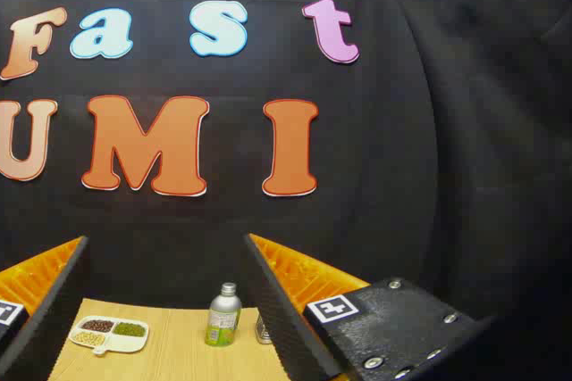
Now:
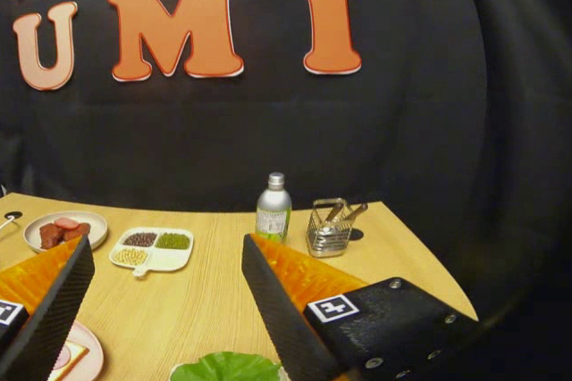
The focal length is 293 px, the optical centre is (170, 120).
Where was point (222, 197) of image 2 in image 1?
[175, 298]
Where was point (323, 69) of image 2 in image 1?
[280, 192]
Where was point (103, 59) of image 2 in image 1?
[75, 163]
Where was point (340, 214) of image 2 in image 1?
hidden
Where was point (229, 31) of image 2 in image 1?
[196, 155]
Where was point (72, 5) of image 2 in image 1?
[53, 104]
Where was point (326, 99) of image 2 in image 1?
[280, 217]
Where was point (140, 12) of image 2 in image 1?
[116, 126]
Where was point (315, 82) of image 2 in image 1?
[270, 203]
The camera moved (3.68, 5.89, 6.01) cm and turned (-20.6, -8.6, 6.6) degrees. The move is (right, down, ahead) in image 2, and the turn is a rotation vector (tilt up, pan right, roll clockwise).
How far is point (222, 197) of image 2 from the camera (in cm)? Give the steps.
Match in image 1: (175, 298)
Lens distortion: too large to triangulate
Estimated depth ≈ 78.7 cm
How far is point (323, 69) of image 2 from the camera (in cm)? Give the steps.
Match in image 1: (280, 192)
Lens distortion: too large to triangulate
Estimated depth ≈ 66.3 cm
